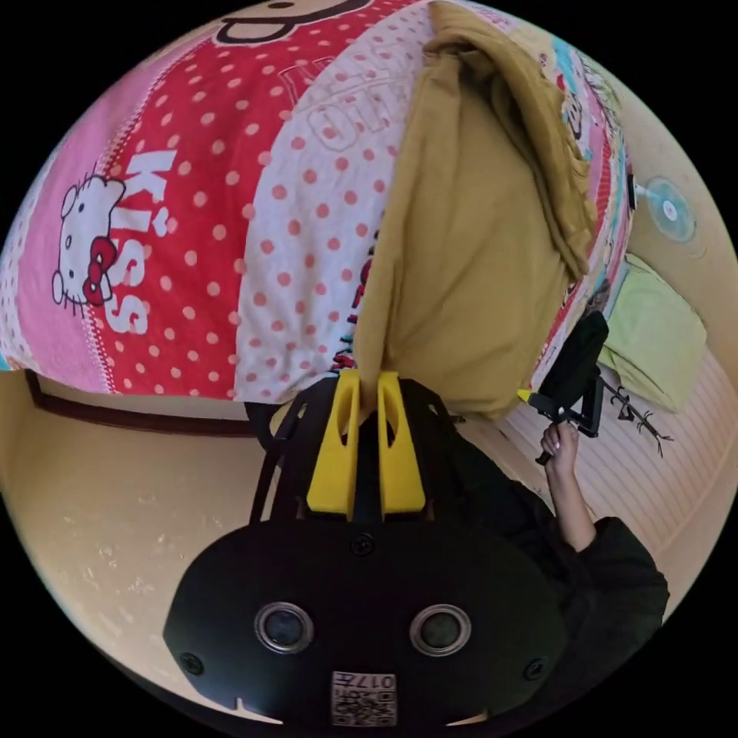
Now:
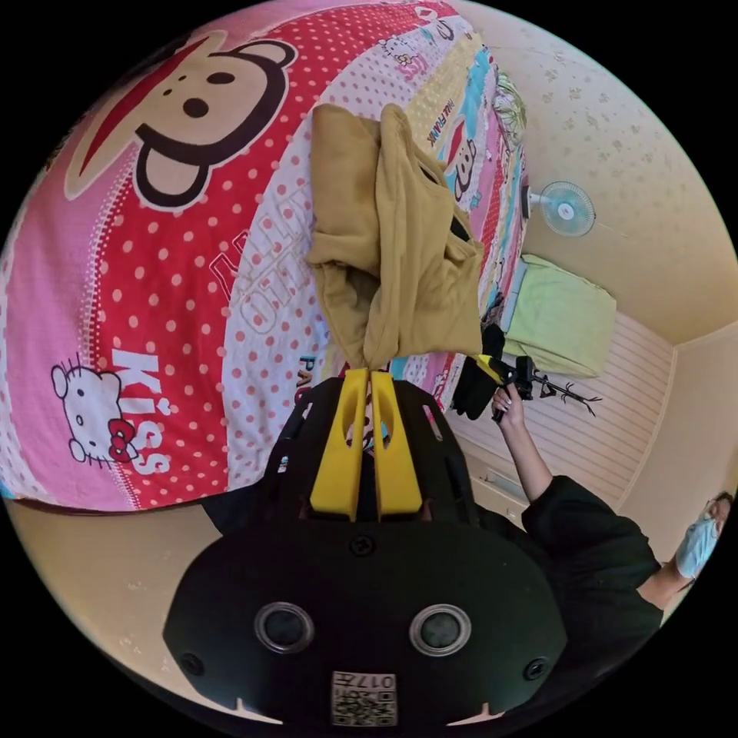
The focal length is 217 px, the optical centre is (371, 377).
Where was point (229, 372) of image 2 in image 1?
[268, 189]
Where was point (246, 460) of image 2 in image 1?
[267, 353]
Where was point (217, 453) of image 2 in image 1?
[221, 321]
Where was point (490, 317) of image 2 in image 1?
[595, 302]
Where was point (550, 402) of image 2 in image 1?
[626, 428]
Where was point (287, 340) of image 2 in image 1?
[370, 176]
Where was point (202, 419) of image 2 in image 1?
[207, 251]
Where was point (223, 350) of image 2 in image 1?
[267, 156]
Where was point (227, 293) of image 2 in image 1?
[294, 98]
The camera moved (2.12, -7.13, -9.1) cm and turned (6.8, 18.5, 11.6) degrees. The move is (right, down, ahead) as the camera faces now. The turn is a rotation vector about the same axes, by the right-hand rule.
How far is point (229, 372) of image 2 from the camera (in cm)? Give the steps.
In image 1: (268, 189)
Lens distortion: too large to triangulate
Estimated depth ≈ 15.8 cm
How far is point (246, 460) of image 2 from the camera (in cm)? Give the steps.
In image 1: (267, 353)
Lens distortion: too large to triangulate
Estimated depth ≈ 20.2 cm
